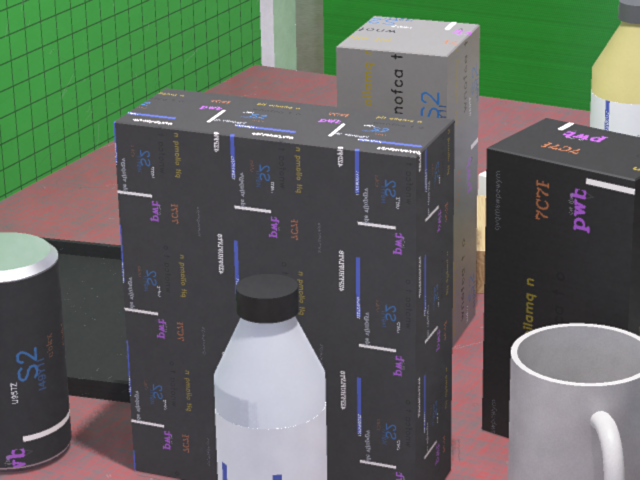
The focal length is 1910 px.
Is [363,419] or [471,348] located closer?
[363,419]

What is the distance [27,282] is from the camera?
3.381 ft

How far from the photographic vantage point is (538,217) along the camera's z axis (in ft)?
3.401

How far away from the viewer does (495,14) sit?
331.9 cm

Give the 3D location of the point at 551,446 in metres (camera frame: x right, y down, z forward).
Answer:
(0.116, 0.104, 0.956)

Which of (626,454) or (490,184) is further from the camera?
(490,184)

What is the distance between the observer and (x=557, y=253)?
1.036 meters

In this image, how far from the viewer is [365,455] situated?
1.008 metres

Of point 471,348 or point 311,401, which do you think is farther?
point 471,348

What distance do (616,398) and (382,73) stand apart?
288 mm

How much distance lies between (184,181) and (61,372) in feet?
0.499

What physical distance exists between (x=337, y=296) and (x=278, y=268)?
0.034 meters

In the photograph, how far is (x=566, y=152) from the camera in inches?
40.65

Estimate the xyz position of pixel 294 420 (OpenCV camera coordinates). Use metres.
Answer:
(-0.012, 0.087, 0.917)

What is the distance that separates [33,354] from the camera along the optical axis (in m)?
1.047

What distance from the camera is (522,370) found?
95.6 centimetres

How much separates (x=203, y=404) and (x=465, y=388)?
0.196m
